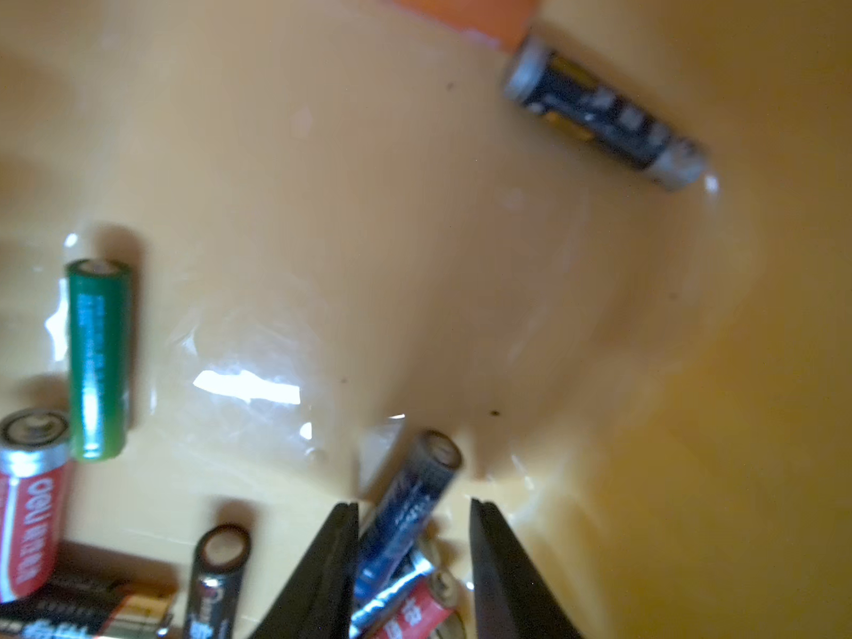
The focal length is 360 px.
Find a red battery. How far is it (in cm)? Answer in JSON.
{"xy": [27, 480], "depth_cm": 7.7}
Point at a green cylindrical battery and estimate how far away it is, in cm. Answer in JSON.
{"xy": [98, 278], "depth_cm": 6.7}
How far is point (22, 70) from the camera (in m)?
0.061
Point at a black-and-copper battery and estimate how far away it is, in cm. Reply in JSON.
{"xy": [556, 89], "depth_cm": 6.3}
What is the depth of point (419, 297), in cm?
8.0
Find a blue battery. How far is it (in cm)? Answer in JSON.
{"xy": [425, 475], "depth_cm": 8.8}
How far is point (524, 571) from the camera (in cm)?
6.8
